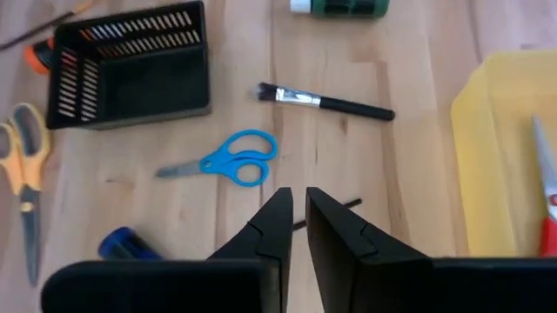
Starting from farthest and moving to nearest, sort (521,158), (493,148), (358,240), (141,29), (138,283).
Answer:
(141,29) > (521,158) > (493,148) > (358,240) > (138,283)

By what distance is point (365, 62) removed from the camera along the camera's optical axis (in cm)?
29.6

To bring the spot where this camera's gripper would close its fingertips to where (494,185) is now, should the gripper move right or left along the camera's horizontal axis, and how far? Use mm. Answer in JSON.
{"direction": "right", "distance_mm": 157}

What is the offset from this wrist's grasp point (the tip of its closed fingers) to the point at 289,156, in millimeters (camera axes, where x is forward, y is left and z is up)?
(173, -1, 17)

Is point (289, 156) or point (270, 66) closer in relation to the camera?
point (289, 156)

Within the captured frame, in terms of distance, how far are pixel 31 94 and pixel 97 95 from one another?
0.090 meters

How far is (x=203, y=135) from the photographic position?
0.971ft

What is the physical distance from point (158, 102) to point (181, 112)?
64mm

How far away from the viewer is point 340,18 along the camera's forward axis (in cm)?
31.0

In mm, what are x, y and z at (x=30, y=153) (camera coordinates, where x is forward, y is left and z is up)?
(308, 270, 2)

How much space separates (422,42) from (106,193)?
1.198 ft

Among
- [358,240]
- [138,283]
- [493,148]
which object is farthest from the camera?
[493,148]

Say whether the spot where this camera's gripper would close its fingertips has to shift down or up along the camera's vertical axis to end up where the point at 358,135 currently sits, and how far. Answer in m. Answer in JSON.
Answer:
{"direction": "up", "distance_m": 0.039}

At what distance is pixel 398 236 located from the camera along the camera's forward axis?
0.256 meters

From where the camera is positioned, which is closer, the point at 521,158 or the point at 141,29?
the point at 521,158

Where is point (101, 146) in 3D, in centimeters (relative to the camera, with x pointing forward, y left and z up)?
(30.5, 19.0, 1.0)

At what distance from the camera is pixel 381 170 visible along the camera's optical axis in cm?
27.0

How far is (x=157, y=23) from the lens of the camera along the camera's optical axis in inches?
11.18

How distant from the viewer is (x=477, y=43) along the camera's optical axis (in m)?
0.288

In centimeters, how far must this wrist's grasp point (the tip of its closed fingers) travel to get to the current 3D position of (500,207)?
18.8

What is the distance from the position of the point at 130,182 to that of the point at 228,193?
0.343 ft

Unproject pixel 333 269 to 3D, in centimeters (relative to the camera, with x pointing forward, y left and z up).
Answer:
(8.0, -1.6, -3.2)

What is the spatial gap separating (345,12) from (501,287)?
0.309 metres

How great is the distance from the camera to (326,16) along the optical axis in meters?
0.312

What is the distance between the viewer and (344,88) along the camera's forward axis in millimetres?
292

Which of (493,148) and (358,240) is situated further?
(493,148)
